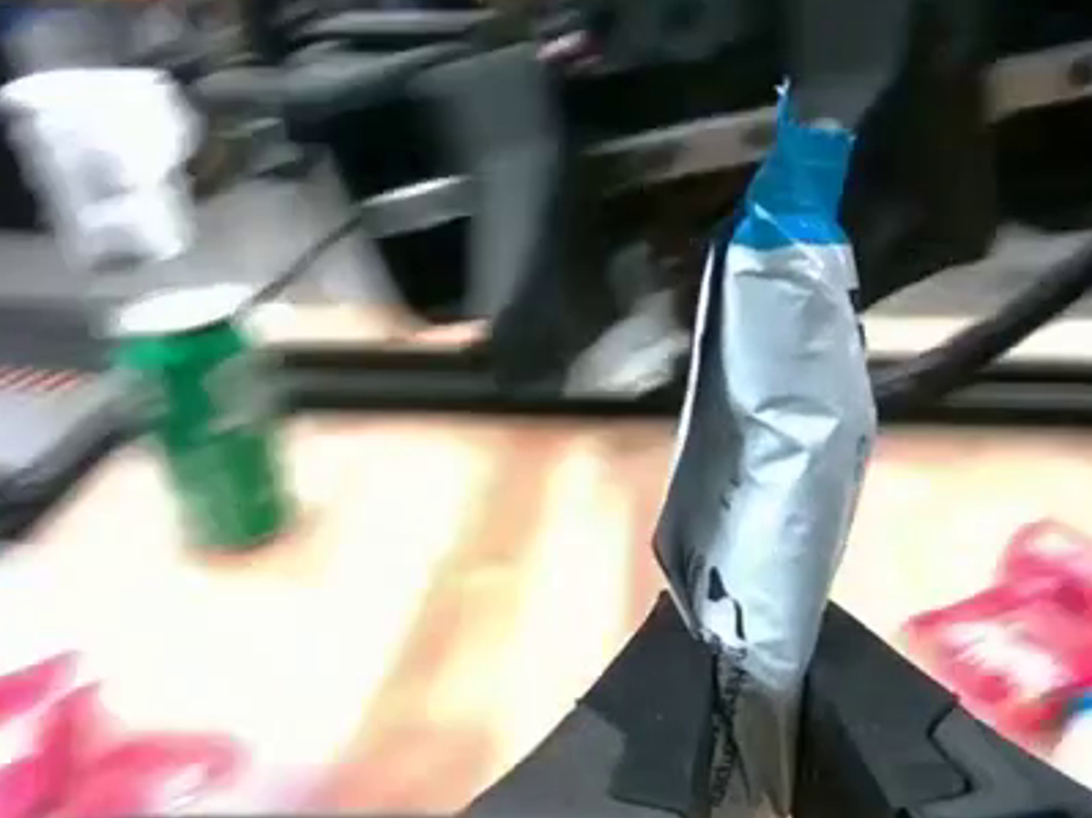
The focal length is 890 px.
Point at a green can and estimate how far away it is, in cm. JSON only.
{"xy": [187, 357], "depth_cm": 39.5}
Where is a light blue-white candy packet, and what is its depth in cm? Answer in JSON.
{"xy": [775, 436], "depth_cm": 8.2}
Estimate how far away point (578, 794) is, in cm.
6.1
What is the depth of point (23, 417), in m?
2.33
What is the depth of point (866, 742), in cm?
6.8
